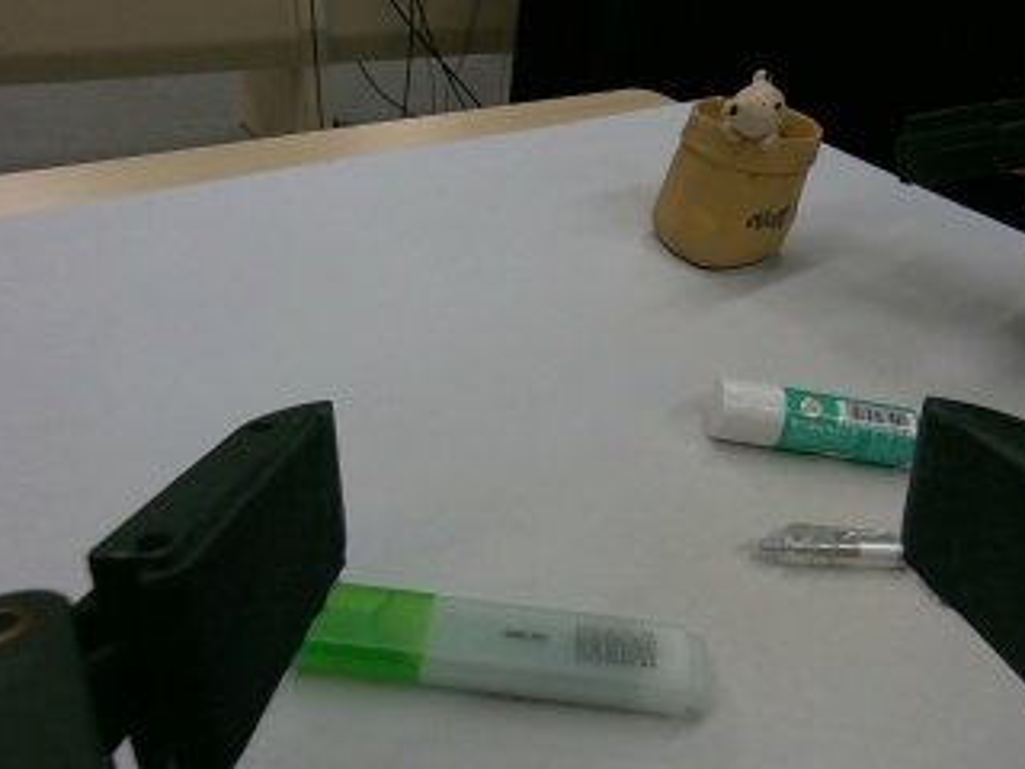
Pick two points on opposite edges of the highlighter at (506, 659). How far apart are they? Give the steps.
Real size ≈ 2.3 cm
Edge pixels: (502, 692), (513, 606)
Size in the image = sqrt((513 - 502)^2 + (692 - 606)^2) = 87 px
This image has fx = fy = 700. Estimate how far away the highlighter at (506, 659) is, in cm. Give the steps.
Depth = focal length * real size / size in the image = 700 * 2.3 / 87 = 18.5 cm
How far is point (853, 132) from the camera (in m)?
0.97
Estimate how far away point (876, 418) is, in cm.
28.1
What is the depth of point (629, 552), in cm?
24.3
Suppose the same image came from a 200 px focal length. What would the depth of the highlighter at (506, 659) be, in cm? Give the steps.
Depth = focal length * real size / size in the image = 200 * 2.3 / 87 = 5.3 cm
